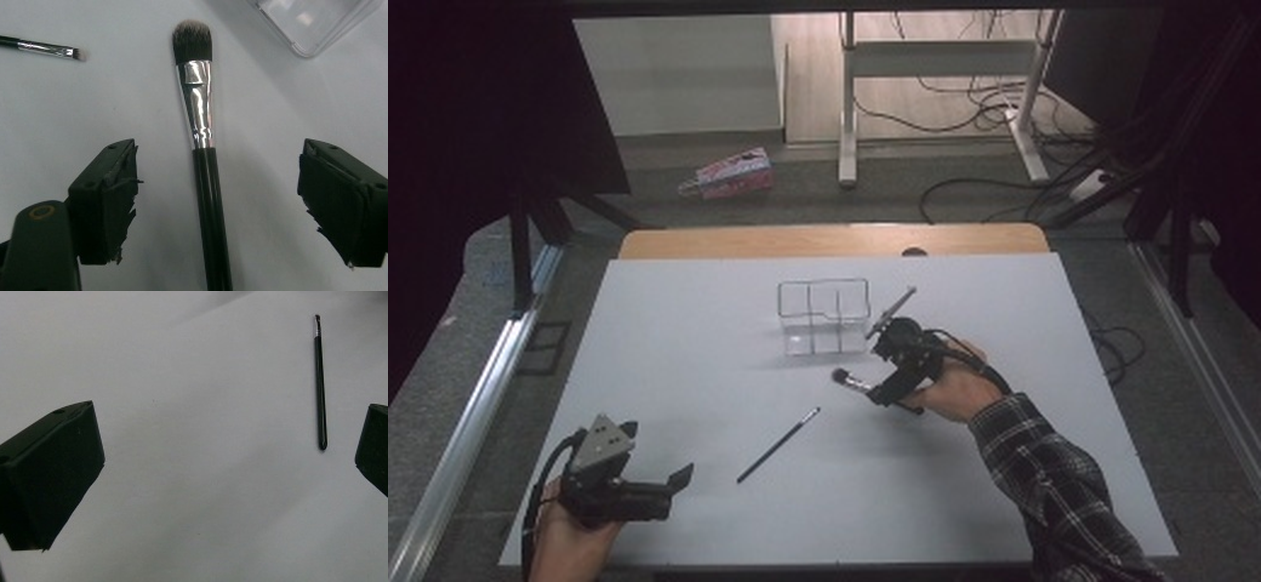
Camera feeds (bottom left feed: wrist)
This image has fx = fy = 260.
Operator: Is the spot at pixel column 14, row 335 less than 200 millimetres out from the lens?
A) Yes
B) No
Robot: B
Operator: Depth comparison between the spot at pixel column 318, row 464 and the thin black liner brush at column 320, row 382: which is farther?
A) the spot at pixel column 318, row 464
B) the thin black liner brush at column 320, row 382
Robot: B
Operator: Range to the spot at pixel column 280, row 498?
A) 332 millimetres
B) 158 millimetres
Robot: B
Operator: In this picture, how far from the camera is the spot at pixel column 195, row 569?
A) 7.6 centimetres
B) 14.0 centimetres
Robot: B
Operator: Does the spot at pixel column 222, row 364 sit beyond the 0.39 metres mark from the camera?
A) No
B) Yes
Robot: A
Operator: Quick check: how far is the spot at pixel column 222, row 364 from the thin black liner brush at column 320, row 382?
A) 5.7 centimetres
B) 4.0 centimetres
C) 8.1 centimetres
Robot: C
